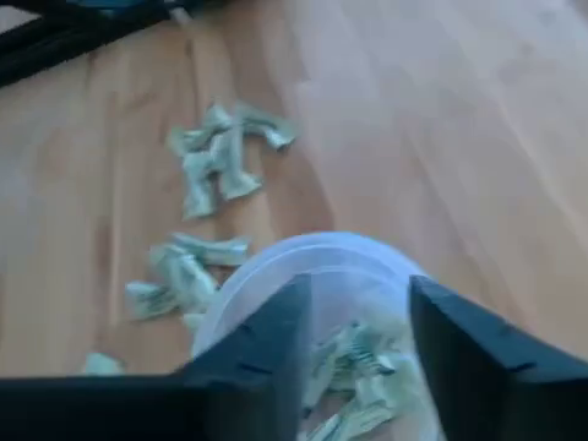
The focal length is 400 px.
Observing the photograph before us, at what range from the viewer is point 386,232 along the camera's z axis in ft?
0.84

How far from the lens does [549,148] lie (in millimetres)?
247

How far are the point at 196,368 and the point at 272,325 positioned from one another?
0.059 feet

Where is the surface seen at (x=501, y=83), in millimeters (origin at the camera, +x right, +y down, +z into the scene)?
(153, -100, 280)

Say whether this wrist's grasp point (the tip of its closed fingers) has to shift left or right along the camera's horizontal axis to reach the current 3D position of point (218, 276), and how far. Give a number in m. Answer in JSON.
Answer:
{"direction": "left", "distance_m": 0.071}

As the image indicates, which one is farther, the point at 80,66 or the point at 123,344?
the point at 80,66

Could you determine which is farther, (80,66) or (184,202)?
(80,66)

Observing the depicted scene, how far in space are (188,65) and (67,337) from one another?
267 mm

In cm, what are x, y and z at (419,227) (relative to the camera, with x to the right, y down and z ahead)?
(8.1, 0.4, 25.2)

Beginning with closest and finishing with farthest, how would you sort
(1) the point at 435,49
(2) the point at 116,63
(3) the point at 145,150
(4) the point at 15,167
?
1. (1) the point at 435,49
2. (3) the point at 145,150
3. (4) the point at 15,167
4. (2) the point at 116,63

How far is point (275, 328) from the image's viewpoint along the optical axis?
0.07 metres

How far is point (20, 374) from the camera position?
298mm

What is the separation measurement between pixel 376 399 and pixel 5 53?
55.7 cm

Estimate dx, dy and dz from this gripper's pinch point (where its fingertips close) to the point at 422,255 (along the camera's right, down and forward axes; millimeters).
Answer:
(61, 3, 135)

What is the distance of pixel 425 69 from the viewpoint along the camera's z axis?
1.013 feet

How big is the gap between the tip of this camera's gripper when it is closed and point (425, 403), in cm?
13.6

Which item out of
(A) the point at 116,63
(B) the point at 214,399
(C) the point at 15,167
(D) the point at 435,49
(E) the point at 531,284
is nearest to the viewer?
(B) the point at 214,399

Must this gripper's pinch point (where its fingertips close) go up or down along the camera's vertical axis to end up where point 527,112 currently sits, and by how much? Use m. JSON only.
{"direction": "up", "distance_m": 0.094}

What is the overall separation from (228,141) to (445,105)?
170 mm

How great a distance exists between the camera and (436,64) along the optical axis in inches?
12.11

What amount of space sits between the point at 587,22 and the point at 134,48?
16.91 inches

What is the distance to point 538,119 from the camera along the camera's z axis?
0.848 ft

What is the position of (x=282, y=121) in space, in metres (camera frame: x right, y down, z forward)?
(-0.009, -0.081, 0.330)

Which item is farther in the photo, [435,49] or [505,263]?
[435,49]

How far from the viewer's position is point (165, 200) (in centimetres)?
33.1

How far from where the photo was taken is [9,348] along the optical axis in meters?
0.31

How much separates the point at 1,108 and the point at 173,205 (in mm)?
298
